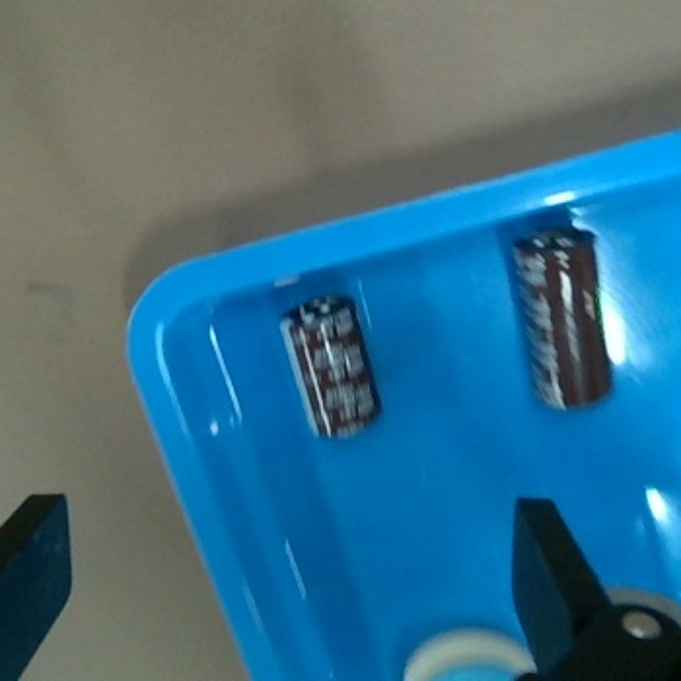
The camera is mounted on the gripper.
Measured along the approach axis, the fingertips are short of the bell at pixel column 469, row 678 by 5.5 inches.
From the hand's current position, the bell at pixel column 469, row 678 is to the right.
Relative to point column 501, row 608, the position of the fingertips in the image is higher.
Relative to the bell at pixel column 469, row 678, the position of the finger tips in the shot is higher.
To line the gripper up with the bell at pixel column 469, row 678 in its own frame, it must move 5.1 inches down.
